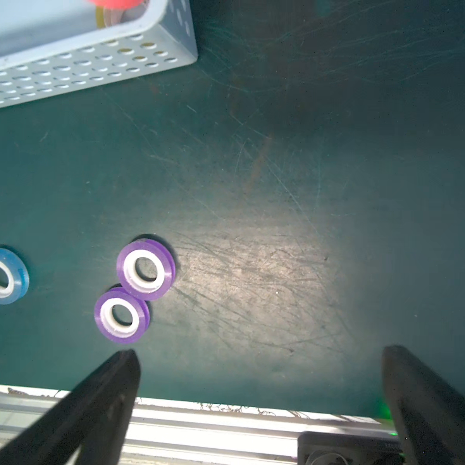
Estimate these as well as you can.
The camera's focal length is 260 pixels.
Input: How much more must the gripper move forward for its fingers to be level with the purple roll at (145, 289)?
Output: 5.1in
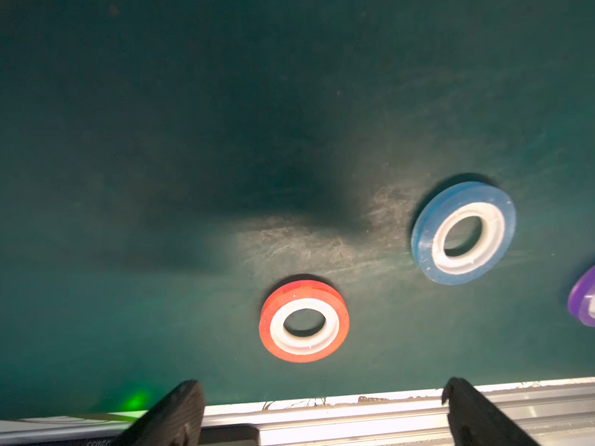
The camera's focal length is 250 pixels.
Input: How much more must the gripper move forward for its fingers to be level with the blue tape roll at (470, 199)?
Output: 2.2in
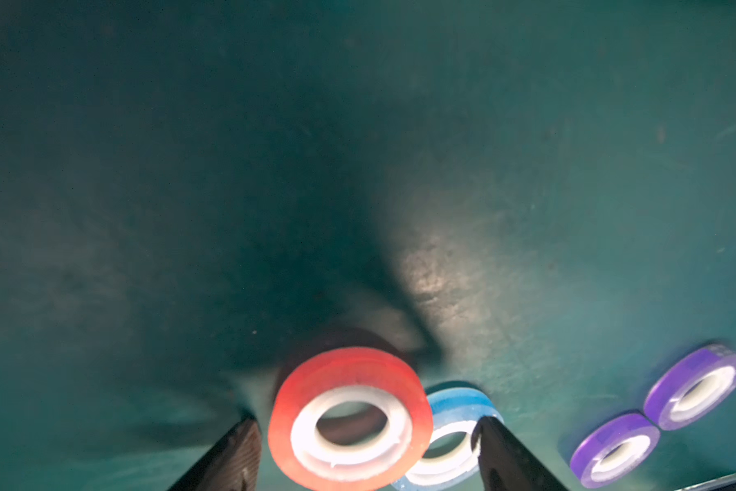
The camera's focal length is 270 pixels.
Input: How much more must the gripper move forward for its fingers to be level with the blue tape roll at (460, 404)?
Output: 0.4in
